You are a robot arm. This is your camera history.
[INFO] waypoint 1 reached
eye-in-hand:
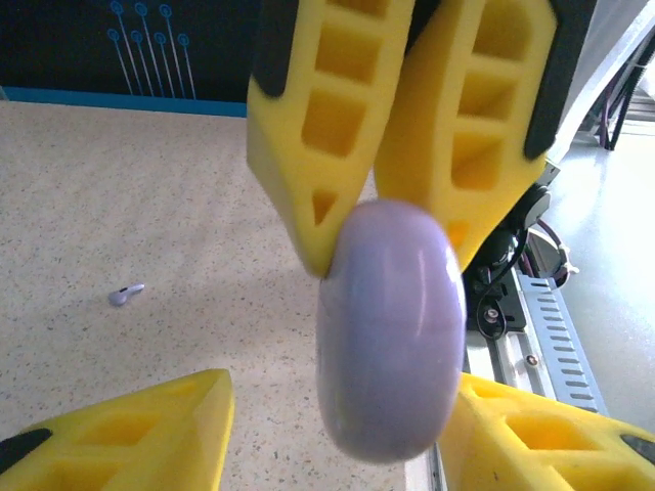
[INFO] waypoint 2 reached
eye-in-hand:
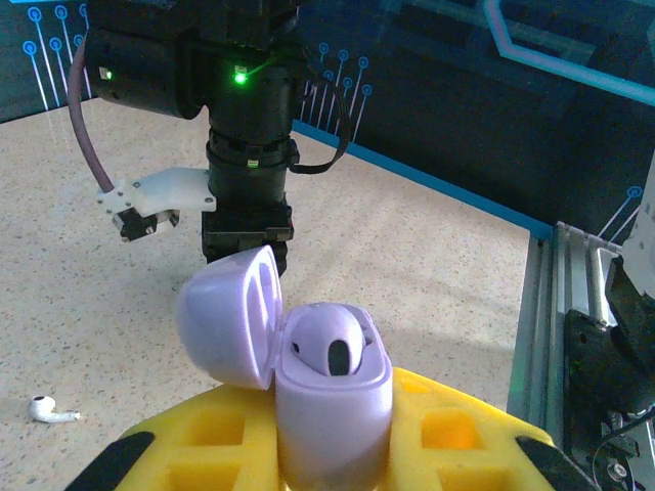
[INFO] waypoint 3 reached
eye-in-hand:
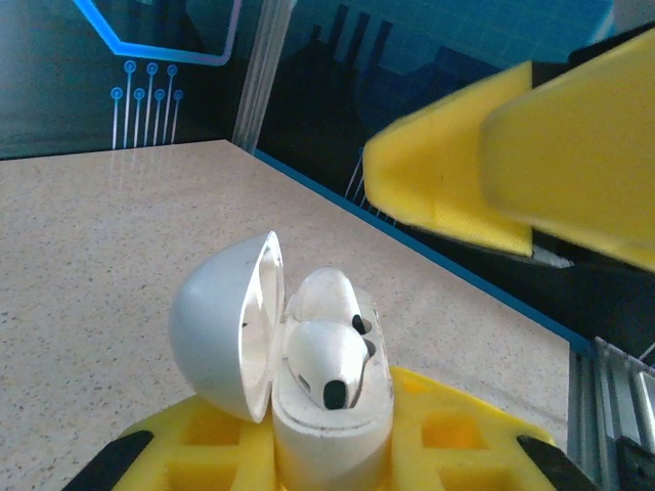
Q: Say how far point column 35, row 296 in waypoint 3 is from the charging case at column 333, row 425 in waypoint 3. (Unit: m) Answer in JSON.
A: {"estimate_m": 0.379}
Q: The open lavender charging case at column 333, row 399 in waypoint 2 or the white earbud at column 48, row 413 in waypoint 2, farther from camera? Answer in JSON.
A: {"estimate": "white earbud"}
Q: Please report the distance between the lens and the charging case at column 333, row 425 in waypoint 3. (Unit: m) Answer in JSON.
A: {"estimate_m": 0.058}
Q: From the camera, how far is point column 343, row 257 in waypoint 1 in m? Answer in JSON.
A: {"estimate_m": 0.068}
